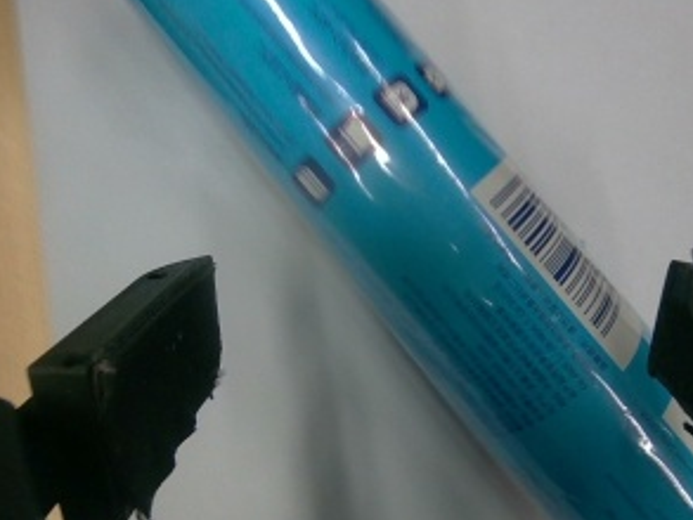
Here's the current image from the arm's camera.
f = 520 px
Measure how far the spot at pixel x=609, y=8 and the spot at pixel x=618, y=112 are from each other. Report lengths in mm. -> 48 millimetres
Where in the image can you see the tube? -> x=438, y=247
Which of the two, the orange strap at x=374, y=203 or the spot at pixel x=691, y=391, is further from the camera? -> not in this picture
